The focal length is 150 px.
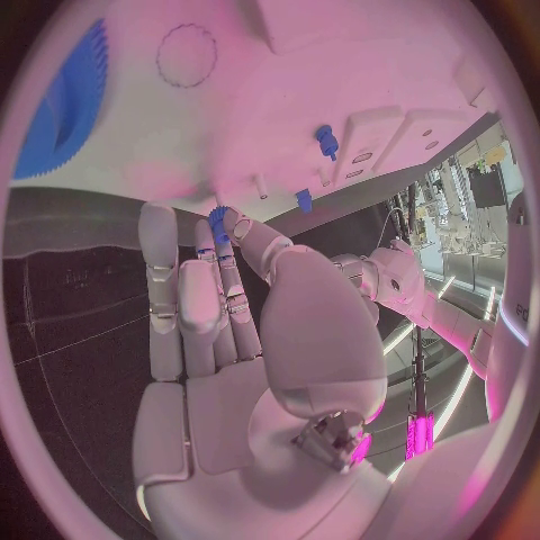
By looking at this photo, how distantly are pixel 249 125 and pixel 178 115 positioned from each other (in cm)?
4.1

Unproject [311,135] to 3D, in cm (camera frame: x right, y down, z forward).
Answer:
(3.6, -8.3, 9.7)

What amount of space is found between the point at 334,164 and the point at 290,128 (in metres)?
0.089

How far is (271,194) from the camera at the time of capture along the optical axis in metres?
0.182

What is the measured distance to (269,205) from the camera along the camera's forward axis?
0.713ft

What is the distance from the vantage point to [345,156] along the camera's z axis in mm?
122

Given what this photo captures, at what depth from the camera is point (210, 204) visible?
0.489 feet

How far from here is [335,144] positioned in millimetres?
93

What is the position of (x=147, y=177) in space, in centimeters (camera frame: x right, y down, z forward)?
(-7.7, -4.9, 7.5)

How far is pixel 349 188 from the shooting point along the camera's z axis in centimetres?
24.9

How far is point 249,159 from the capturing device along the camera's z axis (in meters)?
0.106

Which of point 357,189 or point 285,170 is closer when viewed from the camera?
point 285,170

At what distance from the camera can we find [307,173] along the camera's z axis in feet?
0.516

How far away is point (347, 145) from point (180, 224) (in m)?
0.193

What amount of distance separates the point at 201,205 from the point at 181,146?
7.5 cm

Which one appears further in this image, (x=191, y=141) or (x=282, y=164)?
(x=282, y=164)

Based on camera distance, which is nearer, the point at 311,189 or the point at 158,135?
the point at 158,135
